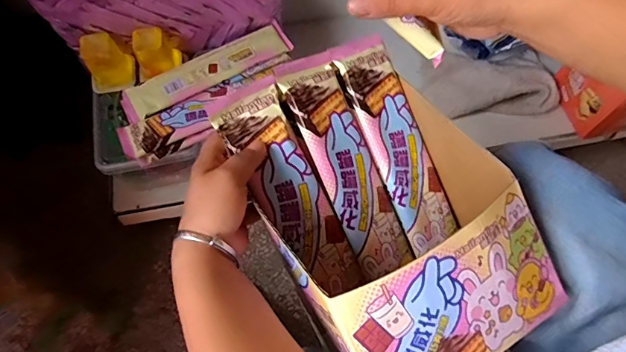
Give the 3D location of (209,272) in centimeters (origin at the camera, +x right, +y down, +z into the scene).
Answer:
(-7.2, 6.7, 30.2)

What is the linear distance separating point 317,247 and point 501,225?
0.152m

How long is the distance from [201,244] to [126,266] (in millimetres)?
580

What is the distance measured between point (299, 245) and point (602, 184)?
0.274 m

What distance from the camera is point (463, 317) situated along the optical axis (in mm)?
307

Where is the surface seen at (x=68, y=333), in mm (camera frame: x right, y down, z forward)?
(-356, 230, 631)

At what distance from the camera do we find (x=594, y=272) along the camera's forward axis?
34.5 cm

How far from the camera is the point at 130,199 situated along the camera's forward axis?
0.740 metres

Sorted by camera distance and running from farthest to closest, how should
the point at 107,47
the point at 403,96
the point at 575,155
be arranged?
1. the point at 575,155
2. the point at 107,47
3. the point at 403,96

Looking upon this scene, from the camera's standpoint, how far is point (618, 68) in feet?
0.949

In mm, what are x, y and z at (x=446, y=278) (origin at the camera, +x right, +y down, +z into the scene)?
(92, 70, 296)

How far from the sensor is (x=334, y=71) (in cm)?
40.5

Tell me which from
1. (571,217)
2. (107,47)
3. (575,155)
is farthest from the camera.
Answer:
(575,155)

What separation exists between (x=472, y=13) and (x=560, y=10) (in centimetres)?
5.4

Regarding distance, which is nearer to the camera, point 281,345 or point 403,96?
point 281,345

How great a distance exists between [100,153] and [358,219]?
448mm

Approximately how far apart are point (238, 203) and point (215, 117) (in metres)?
0.088

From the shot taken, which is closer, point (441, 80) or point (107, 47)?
point (107, 47)

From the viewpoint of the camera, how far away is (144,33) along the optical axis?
0.650 metres

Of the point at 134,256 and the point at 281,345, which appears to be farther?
the point at 134,256

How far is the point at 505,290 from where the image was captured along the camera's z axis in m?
0.318

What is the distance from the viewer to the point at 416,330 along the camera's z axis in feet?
0.963

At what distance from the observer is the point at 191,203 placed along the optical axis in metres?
0.325
